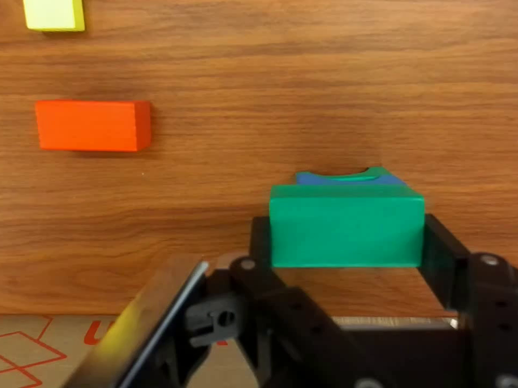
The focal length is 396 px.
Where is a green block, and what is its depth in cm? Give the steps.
Position in the image: (346, 228)
Edge pixels: (346, 185), (346, 267)
Size in the image = 267 - 185 = 82 px
Actual size ≈ 3.4 cm
Depth = focal length * actual size / size in the image = 396 * 3.4 / 82 = 16.4 cm
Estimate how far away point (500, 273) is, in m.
0.12
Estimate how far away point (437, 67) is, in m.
0.26
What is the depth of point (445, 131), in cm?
26.8
